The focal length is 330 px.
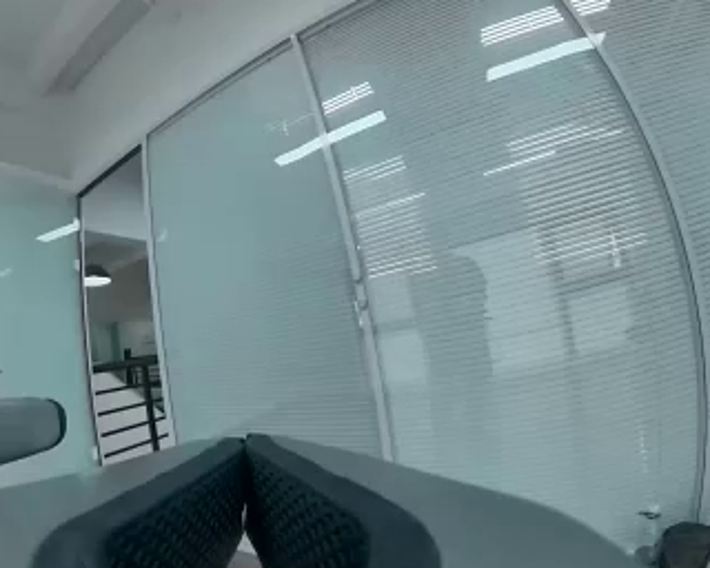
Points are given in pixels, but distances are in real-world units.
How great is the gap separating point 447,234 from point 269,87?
3.437 ft

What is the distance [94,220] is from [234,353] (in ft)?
5.347

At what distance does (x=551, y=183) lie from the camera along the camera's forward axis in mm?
1064

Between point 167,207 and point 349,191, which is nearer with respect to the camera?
point 349,191

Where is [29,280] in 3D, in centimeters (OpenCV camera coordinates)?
(-210.7, -0.5, 153.5)

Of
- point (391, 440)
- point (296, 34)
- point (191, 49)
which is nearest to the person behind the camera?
point (391, 440)

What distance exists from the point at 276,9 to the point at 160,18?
1.112 meters

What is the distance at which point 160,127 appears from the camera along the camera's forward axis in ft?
5.344

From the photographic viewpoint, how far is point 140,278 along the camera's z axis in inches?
67.01

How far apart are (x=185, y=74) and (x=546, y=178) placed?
1895mm

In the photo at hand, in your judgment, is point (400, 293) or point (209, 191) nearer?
point (400, 293)

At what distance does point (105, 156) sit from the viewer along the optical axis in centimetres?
179.1

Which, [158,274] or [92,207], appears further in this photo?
[92,207]

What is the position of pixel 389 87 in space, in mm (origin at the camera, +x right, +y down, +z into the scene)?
(168, -764, 1243)

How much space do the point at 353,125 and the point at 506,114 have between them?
22.21 inches

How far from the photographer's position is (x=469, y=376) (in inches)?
44.18

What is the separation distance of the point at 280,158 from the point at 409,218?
1.996 ft

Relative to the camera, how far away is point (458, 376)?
113.3 centimetres

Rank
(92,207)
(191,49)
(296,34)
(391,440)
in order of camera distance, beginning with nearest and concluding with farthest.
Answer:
(391,440)
(296,34)
(191,49)
(92,207)

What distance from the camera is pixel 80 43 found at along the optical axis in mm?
1594

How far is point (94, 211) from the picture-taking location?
191.4cm

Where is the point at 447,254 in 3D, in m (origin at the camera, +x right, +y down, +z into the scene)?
(0.312, -0.099, 1.165)

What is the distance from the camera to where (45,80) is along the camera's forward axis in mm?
1697
